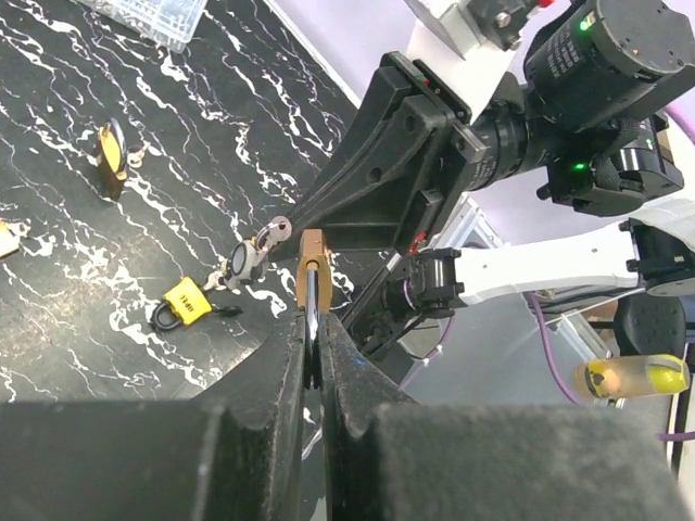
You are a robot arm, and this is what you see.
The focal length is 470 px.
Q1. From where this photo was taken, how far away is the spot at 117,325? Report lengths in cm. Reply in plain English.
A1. Measured from the camera, the spot at 117,325 is 50.8cm away.

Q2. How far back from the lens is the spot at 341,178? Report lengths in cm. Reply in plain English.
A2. The distance from the camera to the spot at 341,178 comes out to 26.4cm.

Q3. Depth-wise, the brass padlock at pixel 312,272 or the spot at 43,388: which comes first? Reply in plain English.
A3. Between the spot at 43,388 and the brass padlock at pixel 312,272, the nearer to the camera turns out to be the brass padlock at pixel 312,272.

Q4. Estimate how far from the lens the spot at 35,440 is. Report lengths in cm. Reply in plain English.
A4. The distance between the lens and the spot at 35,440 is 3.0cm.

